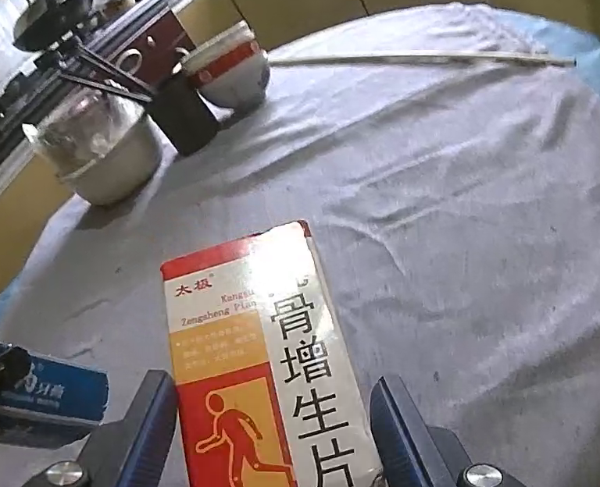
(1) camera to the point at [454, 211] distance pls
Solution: Roughly 35.6 cm from the viewpoint.
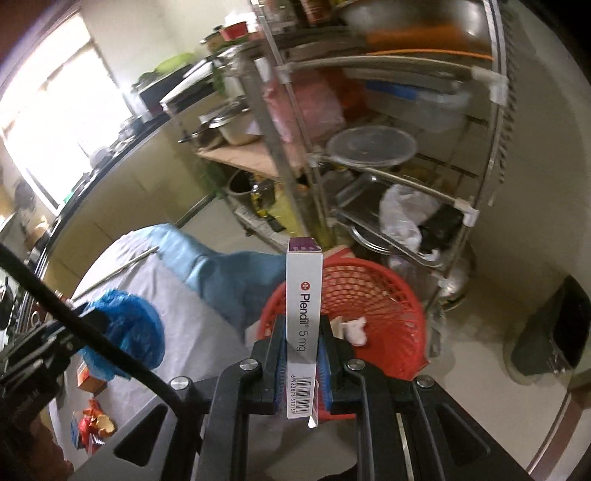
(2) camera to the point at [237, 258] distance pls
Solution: Roughly 51.3 cm from the viewpoint.
